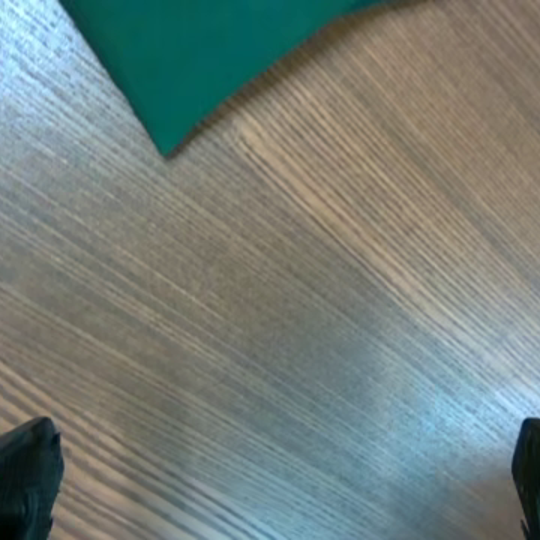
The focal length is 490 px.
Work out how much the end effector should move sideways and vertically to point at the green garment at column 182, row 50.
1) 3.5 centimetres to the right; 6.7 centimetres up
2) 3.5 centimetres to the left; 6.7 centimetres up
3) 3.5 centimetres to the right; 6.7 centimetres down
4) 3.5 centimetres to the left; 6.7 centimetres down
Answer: 2
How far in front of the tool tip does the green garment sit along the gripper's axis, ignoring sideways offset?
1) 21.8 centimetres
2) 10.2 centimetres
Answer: 2
